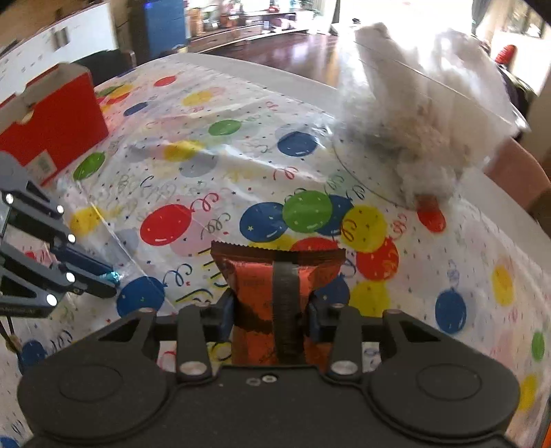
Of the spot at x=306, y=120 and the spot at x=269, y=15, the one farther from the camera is the spot at x=269, y=15.
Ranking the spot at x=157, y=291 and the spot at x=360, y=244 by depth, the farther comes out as the spot at x=360, y=244.
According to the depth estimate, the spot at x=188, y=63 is 45.9 cm from the camera.
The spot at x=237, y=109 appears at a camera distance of 33.6 cm.
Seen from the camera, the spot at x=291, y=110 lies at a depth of 34.3 cm.
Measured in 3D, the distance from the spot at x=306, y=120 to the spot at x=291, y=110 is 3.3 cm.
